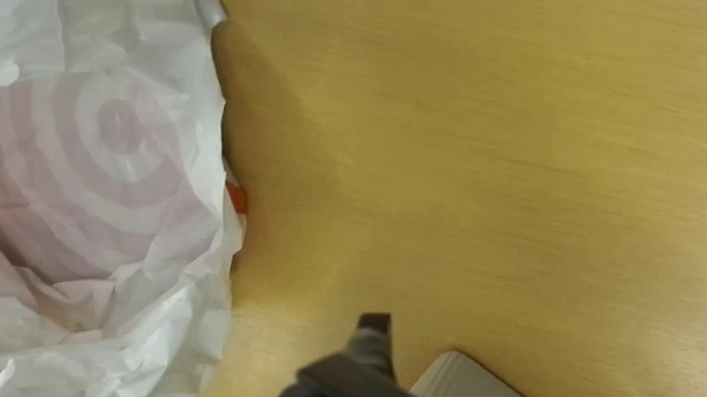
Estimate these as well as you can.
1. How far away from the viewer does pixel (512, 375) sit (meters)? Leave out the unit.
0.495
2. What's the distance to pixel (691, 44) from the camera position (meters)? Leave out the unit.
0.394
3. Depth-wise, pixel (363, 3) or pixel (288, 297): which comes first?
pixel (363, 3)
